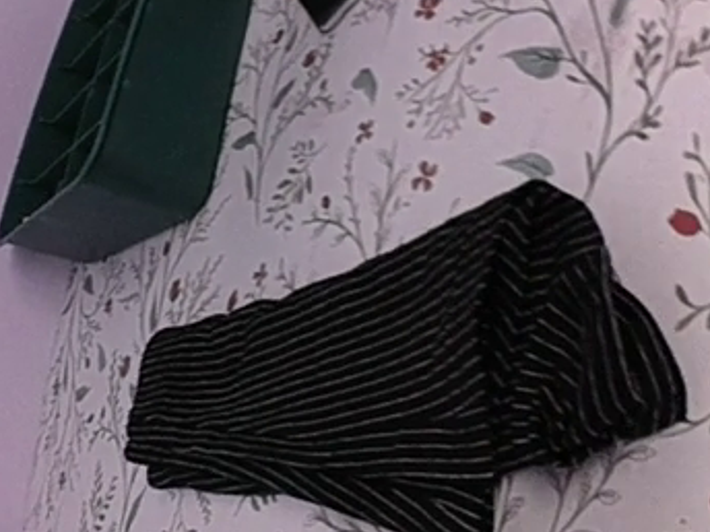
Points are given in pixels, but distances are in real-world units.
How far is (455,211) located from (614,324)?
10.2 centimetres

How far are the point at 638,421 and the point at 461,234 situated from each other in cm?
8.8

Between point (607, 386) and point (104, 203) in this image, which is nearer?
point (607, 386)

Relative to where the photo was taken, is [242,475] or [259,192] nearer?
[242,475]

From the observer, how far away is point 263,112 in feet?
1.359

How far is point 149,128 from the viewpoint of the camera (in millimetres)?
400

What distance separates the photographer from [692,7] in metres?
0.208

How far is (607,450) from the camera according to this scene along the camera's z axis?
0.192 metres

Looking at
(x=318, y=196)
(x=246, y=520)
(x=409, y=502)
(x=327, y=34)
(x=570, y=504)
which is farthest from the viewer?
(x=327, y=34)

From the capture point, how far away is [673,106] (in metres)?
0.206

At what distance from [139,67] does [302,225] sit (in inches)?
6.07

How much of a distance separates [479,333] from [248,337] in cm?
14.4

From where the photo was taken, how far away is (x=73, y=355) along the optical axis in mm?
549

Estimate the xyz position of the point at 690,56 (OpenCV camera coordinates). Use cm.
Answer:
(11.0, -6.7, 20.5)

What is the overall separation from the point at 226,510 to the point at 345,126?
0.647 feet

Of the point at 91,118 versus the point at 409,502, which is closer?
the point at 409,502

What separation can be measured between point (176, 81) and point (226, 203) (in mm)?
85

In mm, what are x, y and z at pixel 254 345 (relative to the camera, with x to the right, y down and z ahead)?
(-46, 36, 319)

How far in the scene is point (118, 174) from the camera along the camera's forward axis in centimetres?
38.9

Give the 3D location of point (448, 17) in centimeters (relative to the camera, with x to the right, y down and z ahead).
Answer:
(4.3, -11.3, 30.5)

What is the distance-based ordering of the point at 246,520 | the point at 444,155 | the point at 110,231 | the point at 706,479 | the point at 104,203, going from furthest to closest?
1. the point at 110,231
2. the point at 104,203
3. the point at 246,520
4. the point at 444,155
5. the point at 706,479

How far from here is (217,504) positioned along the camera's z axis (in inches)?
13.05

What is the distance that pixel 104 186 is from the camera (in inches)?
15.46
